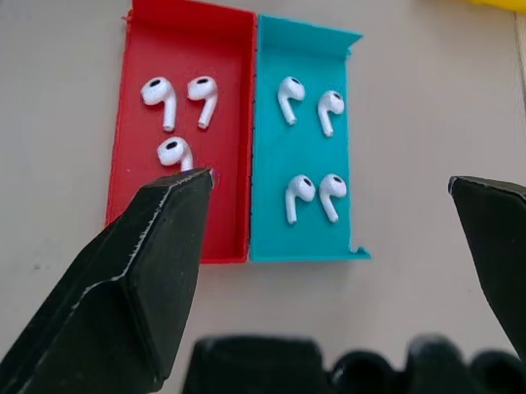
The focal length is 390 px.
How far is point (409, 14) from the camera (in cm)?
31.5
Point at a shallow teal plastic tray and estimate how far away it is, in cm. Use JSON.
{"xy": [308, 53], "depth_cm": 27.1}
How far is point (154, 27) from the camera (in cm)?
23.5
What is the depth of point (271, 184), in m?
0.244
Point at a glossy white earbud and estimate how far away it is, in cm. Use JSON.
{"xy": [157, 91], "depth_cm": 22.0}
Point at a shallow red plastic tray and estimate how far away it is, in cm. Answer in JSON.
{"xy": [180, 39], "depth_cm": 24.2}
